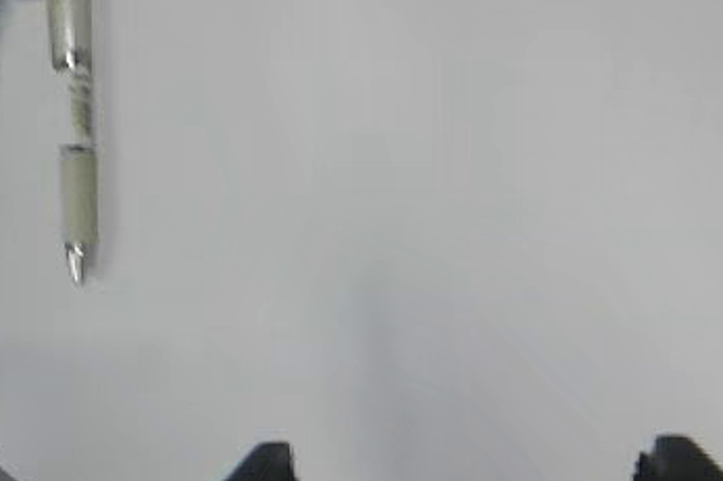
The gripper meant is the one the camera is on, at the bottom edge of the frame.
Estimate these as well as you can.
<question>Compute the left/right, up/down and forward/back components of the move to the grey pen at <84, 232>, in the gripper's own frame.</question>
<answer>5.7 inches left / 3.4 inches down / 10.9 inches forward.</answer>
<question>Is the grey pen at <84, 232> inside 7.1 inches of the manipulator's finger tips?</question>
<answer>No.</answer>
